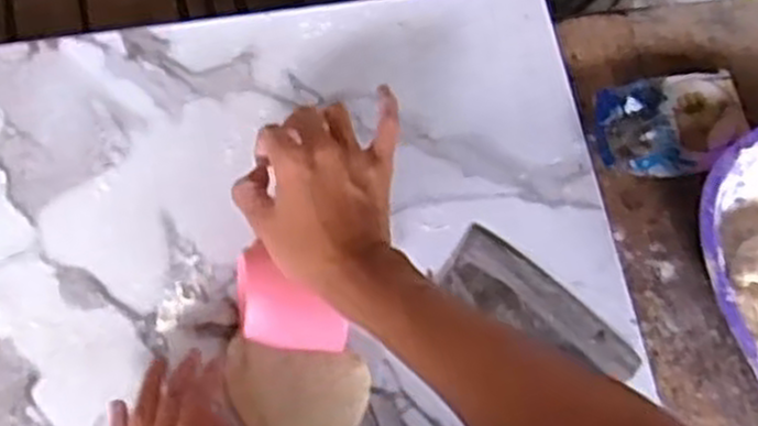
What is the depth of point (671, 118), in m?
0.694
